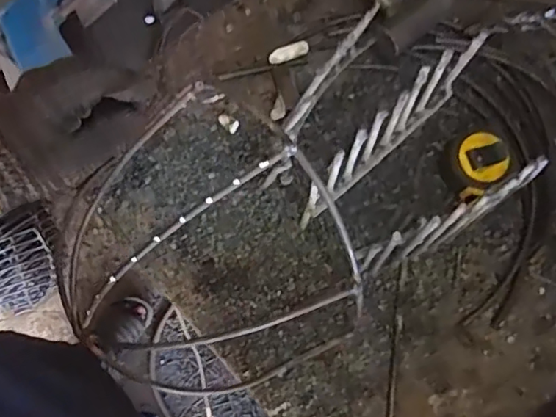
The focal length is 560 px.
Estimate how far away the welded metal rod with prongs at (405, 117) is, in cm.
42.5
